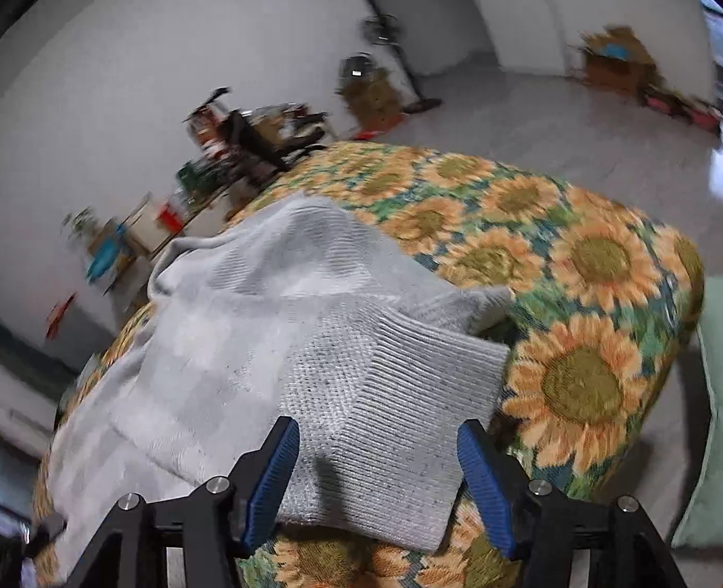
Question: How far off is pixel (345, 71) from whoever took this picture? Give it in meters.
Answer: ~2.228m.

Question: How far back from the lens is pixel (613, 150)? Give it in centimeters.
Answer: ~117.3cm.

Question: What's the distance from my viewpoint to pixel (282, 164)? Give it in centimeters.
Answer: ~190.1cm.

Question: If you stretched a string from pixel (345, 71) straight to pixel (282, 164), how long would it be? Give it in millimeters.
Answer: ~1146mm.

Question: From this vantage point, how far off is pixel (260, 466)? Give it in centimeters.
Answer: ~8.1cm.

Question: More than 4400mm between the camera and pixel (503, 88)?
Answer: No.

